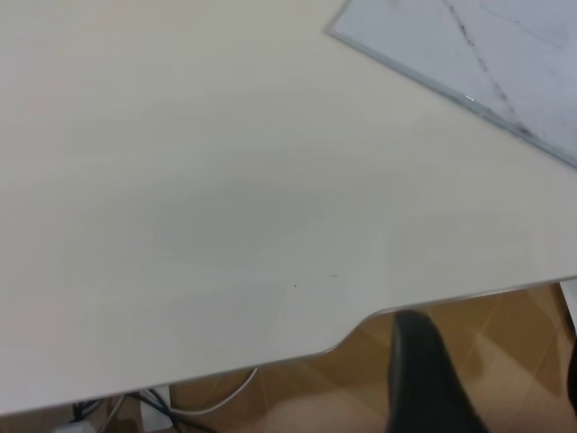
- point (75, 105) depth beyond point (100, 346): 2.9 inches
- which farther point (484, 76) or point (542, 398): Point (542, 398)
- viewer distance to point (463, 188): 19.7 inches
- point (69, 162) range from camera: 19.2 inches
